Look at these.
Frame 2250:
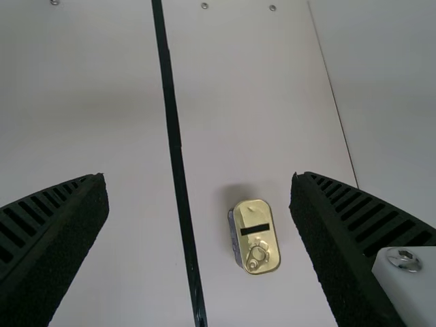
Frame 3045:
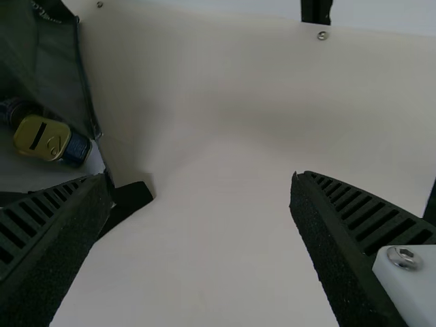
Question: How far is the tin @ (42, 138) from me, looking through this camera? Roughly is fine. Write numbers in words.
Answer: Thirty-eight centimetres.

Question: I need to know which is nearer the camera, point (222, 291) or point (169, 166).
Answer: Point (222, 291).

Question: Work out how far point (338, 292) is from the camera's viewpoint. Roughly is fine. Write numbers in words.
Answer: Seven centimetres.

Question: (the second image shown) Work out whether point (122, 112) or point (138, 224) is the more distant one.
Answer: Point (122, 112).

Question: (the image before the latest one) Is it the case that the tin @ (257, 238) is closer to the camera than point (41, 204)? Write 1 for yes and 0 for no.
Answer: 0

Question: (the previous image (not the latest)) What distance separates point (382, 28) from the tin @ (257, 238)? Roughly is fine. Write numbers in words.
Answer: Thirty-seven centimetres.

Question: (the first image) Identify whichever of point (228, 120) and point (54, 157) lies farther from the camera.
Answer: Point (228, 120).

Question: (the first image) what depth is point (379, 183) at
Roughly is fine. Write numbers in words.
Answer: Forty-three centimetres.

